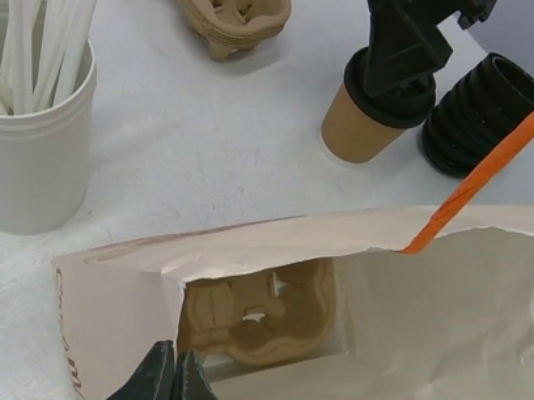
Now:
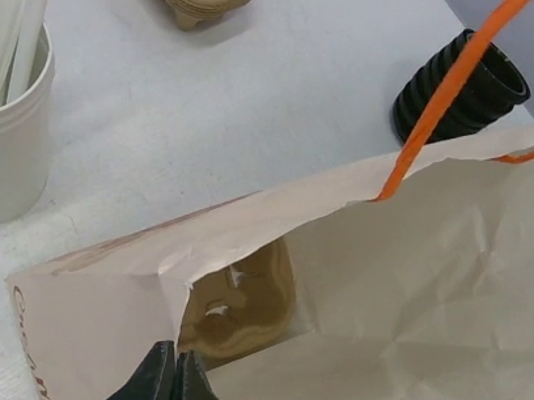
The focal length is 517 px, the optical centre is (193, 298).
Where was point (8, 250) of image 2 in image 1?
[47, 257]
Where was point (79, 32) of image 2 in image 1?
[119, 62]
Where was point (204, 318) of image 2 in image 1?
[240, 323]
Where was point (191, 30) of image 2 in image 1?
[224, 61]
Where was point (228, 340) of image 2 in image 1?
[258, 343]
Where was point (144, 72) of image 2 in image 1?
[179, 98]
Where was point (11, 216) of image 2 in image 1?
[50, 225]
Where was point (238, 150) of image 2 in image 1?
[269, 170]
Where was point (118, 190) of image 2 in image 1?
[153, 204]
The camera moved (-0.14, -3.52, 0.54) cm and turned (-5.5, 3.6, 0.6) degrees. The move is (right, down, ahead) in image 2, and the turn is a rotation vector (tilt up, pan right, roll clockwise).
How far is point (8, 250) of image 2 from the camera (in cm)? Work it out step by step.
Same point in image 1: (47, 257)
Lens distortion: small
Corrected for the turn = (47, 257) rotated by (5.5, -3.6, -0.6) degrees = (8, 207)
Disparity in y = 207 - 250 = -43 px
Pixels from centre = 207 - 298 = -91 px
Depth = (focal length * move down - pixels from centre * move ahead) / disparity = (517 * (-3.52) - (-91) * 0.54) / (-43) = (-1819.84 - (-49.14)) / (-43) = -1770.7 / (-43) = 41.2 cm
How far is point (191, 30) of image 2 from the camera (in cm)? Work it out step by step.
Same point in image 1: (224, 61)
Lens distortion: small
Corrected for the turn = (224, 61) rotated by (5.5, -3.6, -0.6) degrees = (189, -2)
Disparity in y = -2 - 30 = -32 px
Pixels from centre = -2 - 298 = -300 px
Depth = (focal length * move down - pixels from centre * move ahead) / disparity = (517 * (-3.52) - (-300) * 0.54) / (-32) = (-1819.84 - (-162)) / (-32) = -1657.84 / (-32) = 51.8 cm
